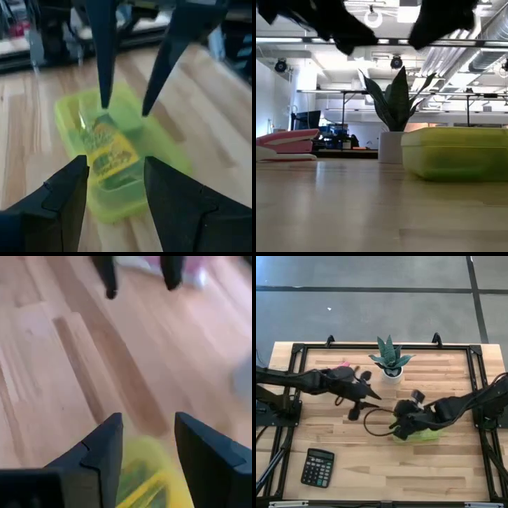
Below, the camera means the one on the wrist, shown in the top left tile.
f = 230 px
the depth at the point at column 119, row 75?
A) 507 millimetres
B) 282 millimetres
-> A
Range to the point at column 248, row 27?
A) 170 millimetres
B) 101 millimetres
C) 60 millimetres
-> A
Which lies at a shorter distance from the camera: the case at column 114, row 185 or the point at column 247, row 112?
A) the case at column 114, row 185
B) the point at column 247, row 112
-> A
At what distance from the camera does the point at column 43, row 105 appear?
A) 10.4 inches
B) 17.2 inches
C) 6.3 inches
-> B
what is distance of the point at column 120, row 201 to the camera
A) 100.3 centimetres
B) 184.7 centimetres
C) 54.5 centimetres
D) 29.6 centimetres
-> D
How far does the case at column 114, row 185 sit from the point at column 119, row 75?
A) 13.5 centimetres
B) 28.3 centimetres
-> B
